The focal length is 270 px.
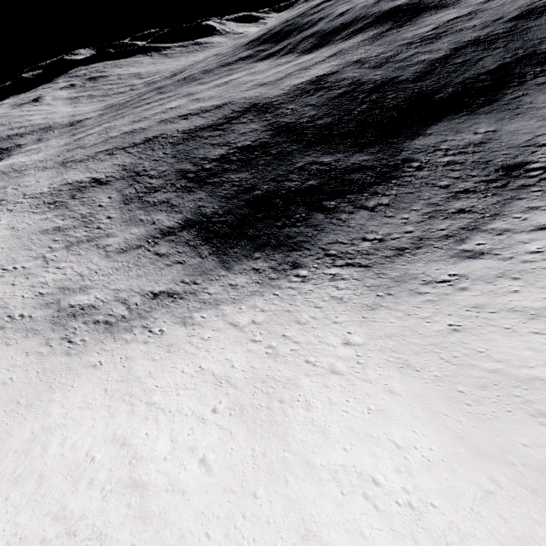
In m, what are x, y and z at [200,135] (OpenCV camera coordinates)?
(-17.87, -33.75, 66.88)

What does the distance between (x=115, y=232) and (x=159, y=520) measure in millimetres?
41552

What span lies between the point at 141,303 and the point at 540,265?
38.5 meters

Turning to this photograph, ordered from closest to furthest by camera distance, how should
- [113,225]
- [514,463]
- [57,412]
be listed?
[514,463] < [57,412] < [113,225]

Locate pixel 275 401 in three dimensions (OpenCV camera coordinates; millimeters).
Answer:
(140, 8436, 17938)

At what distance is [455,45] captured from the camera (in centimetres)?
5475

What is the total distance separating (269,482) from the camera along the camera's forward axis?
12977mm

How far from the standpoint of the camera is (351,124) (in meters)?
50.2

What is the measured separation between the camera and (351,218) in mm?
35625

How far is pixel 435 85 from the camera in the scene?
157ft

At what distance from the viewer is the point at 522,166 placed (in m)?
29.7

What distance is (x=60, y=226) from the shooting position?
152 feet

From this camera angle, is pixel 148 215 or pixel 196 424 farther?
pixel 148 215

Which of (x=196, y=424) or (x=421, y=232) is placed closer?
(x=196, y=424)

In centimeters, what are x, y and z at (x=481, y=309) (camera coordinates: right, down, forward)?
(1533, 266, 2006)

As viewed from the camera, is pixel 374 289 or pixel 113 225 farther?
pixel 113 225

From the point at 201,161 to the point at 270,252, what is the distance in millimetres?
32368

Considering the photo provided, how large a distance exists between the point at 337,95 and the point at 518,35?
31369mm

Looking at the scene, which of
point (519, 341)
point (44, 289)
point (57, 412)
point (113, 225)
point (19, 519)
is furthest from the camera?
point (113, 225)

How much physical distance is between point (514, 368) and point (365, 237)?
19.8m

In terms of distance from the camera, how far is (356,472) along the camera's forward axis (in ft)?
41.3

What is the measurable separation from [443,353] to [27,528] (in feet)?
81.7

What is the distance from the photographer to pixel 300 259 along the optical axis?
3406 centimetres
